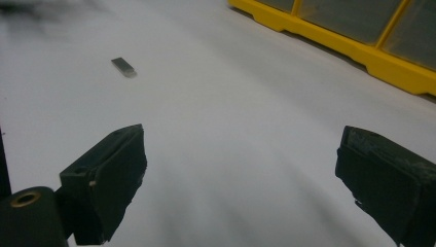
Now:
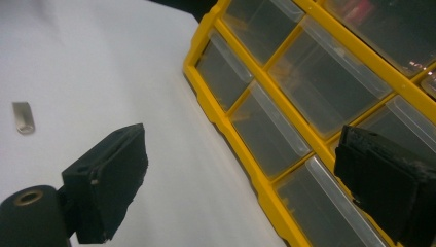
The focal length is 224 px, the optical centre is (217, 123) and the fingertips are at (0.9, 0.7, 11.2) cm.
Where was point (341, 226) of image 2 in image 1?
out of view
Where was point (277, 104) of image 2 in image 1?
out of view
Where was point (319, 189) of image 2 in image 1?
out of view
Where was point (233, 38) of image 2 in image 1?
out of view
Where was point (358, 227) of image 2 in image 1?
out of view
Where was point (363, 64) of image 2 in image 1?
out of view
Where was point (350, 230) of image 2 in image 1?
out of view
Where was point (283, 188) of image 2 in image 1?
[399, 44]
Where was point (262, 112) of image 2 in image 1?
out of view
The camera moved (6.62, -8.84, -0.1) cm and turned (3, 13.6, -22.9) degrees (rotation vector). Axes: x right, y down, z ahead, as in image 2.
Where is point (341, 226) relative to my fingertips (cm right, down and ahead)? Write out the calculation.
Match in image 1: out of view, so can't triangulate
Depth by eye ~ 24.0 cm
Right of the camera ~ 13.5 cm
Down from the camera ~ 11.2 cm
From the fingertips = (right, down, depth) - fingertips = (13.5, 11.2, 24.0) - (0.9, 0.7, 11.2) = (12.6, 10.5, 12.8) cm
Is that point where the fingertips would close? no
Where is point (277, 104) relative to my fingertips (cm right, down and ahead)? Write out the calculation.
Match in image 1: out of view, so can't triangulate
Depth by eye ~ 28.2 cm
Right of the camera = (x - centre x) * depth / focal length = (277 - 217) * 28.2 / 224 = 7.6 cm
Down from the camera = (y - centre y) * depth / focal length = (104 - 123) * 28.2 / 224 = -2.4 cm
From the fingertips = (right, down, depth) - fingertips = (7.6, -2.4, 28.2) - (0.9, 0.7, 11.2) = (6.7, -3.1, 17.0) cm
Is that point where the fingertips would close? no
